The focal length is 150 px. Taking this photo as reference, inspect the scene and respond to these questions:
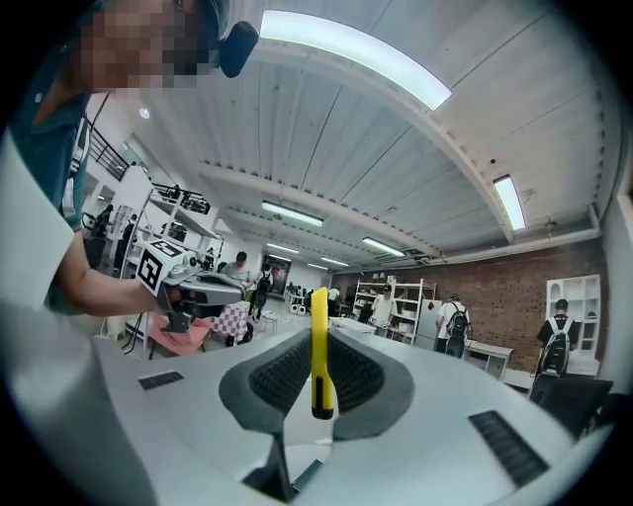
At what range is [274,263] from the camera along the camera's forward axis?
20.072 feet

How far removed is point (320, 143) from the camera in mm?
1662

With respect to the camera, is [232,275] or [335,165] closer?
[335,165]

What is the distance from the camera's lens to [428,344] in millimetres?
2725

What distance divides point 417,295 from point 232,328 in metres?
4.79

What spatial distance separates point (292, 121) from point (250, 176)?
5.000 ft

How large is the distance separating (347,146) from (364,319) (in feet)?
14.23

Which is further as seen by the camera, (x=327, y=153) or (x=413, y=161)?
(x=327, y=153)

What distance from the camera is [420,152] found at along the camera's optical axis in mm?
1374

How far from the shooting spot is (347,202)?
9.198ft

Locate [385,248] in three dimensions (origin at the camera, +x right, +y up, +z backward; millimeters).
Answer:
(1573, 153, -3462)

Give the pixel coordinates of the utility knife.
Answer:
(318, 351)

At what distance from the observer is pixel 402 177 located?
6.069 ft

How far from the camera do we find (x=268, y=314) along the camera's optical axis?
3438 mm

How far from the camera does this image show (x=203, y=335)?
5.072 ft

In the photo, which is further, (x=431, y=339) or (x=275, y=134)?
(x=431, y=339)

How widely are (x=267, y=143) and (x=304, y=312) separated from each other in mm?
5991

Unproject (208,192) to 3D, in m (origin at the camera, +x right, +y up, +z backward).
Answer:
(-2.737, 1.536, -3.016)
